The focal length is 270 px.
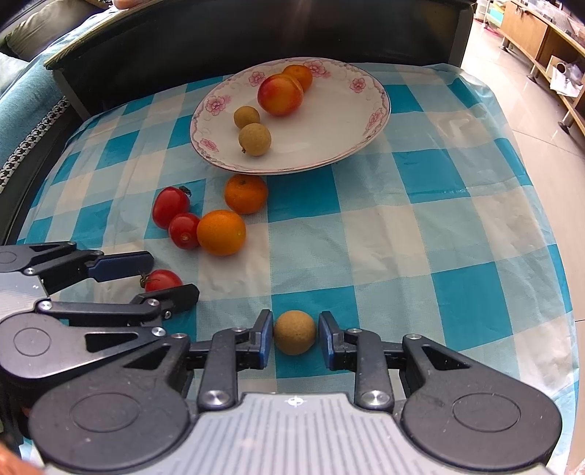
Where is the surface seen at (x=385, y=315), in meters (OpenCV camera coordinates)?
(0.057, 0.038, 0.163)

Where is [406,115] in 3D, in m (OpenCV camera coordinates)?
(0.110, -0.139, 0.230)

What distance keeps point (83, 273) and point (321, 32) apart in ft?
1.112

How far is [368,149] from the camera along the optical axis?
21.8 centimetres

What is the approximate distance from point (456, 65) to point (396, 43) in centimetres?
8.8

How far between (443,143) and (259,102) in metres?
0.175

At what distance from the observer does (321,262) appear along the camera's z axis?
18.3cm

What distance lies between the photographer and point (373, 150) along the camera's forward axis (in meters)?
0.217

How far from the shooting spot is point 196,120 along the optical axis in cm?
21.8

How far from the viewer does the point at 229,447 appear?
4.2 centimetres

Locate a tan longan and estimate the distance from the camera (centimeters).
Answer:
(294, 332), 13.3 centimeters

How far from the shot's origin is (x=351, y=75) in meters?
0.228

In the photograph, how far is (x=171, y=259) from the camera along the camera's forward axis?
0.198 m

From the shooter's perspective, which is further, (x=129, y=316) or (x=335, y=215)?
(x=335, y=215)

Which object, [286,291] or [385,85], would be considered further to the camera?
[385,85]

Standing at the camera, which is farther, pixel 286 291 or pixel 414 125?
pixel 414 125

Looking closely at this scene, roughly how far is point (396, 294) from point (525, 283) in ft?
0.351

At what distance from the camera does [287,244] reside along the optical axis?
0.629ft
